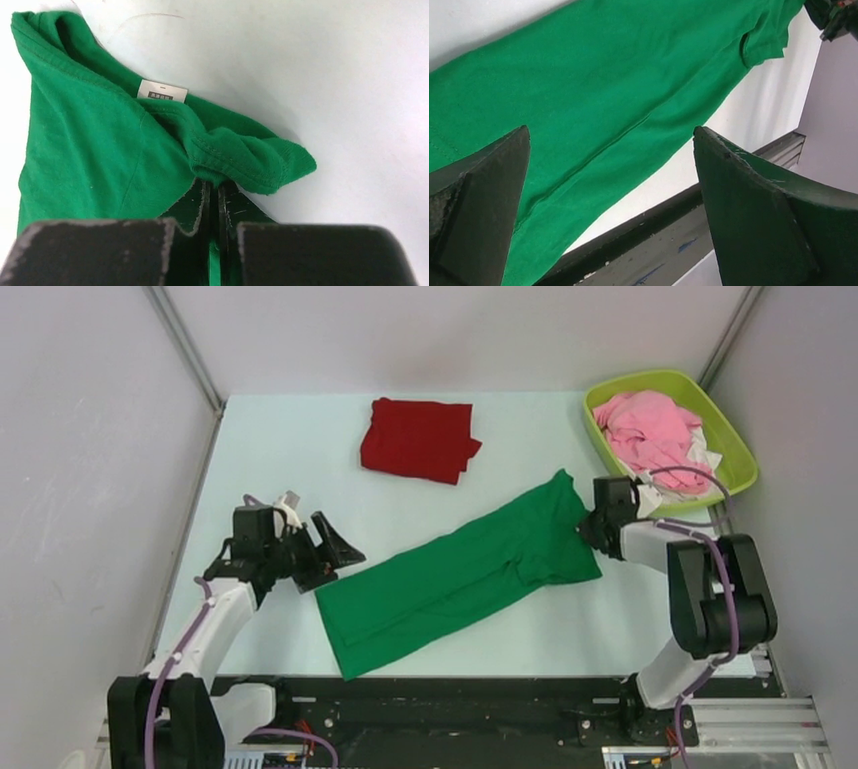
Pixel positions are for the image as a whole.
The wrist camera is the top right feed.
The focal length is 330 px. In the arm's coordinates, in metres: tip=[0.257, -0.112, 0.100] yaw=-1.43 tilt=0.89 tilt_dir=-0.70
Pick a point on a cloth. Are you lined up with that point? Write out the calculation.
Cloth: pixel (618, 59)
Going straight down, the gripper lands at: (516, 89)
Gap right in the picture ~ 0.093 m
Gap up in the picture ~ 0.004 m
Picture right, in the arm's axes = (cos(yaw), sin(yaw)) = (cos(-1.43), sin(-1.43)) = (0.140, -0.990)
Picture up, in the arm's axes = (-sin(yaw), cos(yaw)) = (0.990, 0.140)
Move = gap right * picture right + gap up * picture up = 0.093 * (0.140, -0.990) + 0.004 * (0.990, 0.140) = (0.017, -0.092) m
Target = tip + move = (0.257, -0.112) + (0.017, -0.092) = (0.274, -0.204) m
Distance to move = sqrt(0.017**2 + (-0.092)**2) = 0.094 m
Lined up (within 0.02 m)? 0.094 >= 0.02, so no
